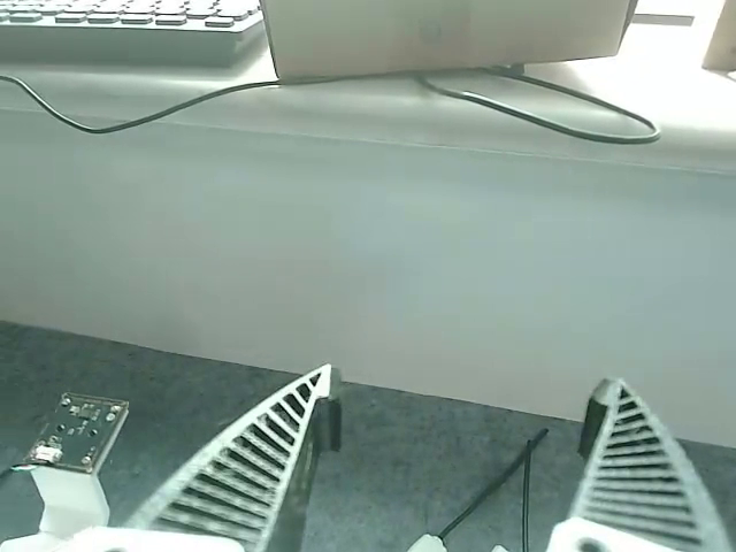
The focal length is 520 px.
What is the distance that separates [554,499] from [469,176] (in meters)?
0.24

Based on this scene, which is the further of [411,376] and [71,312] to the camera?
[71,312]

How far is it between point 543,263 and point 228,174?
0.713ft

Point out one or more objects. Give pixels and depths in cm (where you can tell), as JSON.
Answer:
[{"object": "small circuit board", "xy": [81, 431]}, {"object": "keyboard", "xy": [128, 15]}, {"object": "pale ledge", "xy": [368, 230], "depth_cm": 35.3}]

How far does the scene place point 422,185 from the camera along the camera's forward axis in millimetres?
321

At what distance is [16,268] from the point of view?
1.526 feet

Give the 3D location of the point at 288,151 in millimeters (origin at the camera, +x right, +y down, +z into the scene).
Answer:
(-59, -79, 325)

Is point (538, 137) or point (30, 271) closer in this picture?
point (538, 137)

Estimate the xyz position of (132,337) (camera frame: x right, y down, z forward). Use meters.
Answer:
(-0.234, 0.057, 0.490)

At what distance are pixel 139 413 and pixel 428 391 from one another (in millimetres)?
242

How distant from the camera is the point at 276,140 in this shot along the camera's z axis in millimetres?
320

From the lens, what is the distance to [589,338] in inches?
14.63

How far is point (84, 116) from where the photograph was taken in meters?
0.32

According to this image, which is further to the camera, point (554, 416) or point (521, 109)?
point (554, 416)

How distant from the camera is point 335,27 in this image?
0.25 metres

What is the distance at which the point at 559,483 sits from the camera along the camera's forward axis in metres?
0.39

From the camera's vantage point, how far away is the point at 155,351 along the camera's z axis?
0.49 meters

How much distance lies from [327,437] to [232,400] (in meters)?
0.36
